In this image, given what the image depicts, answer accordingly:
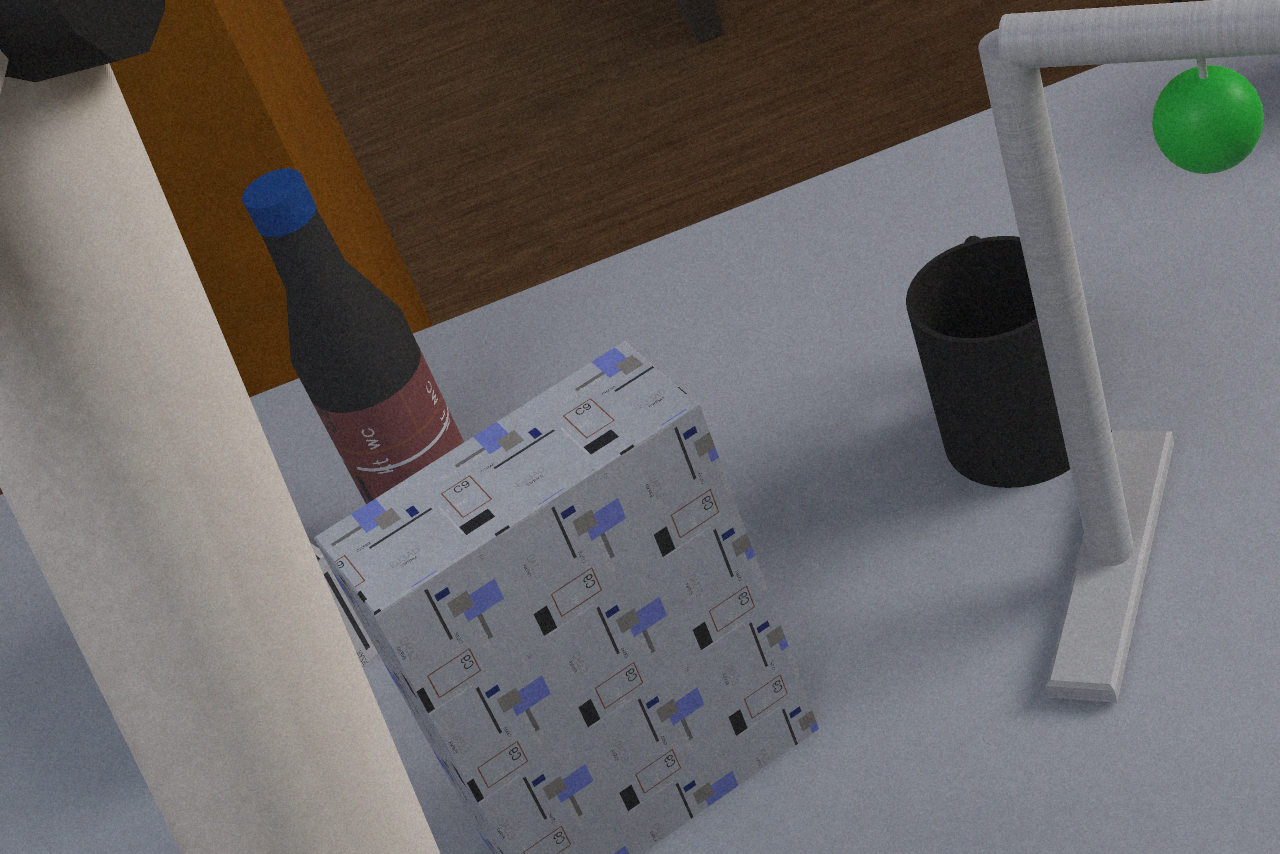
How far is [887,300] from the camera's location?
1149mm

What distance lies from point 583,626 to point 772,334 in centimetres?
36.0

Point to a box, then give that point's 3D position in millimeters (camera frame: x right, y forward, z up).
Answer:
(578, 616), at (-25, 831, -76)

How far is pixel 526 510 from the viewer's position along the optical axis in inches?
31.26

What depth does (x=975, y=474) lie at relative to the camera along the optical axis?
40.22 inches

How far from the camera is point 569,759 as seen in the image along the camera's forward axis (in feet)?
2.841

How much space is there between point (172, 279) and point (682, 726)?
16.44 inches

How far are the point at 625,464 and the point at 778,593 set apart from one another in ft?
0.741

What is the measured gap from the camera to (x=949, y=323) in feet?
3.383

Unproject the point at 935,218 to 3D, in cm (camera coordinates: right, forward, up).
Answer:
(16.9, 119.0, 11.9)

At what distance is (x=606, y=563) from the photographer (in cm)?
82.5

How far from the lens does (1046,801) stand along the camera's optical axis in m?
0.876

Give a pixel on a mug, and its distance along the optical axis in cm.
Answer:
(987, 374), 96.8 cm

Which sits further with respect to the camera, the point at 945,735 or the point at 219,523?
the point at 945,735

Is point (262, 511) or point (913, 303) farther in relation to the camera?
point (913, 303)

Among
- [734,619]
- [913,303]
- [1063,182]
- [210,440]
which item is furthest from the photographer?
[1063,182]

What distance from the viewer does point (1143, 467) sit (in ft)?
3.227

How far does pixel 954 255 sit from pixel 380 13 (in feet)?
8.516

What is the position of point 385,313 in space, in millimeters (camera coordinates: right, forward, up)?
(-124, 1013, 55)
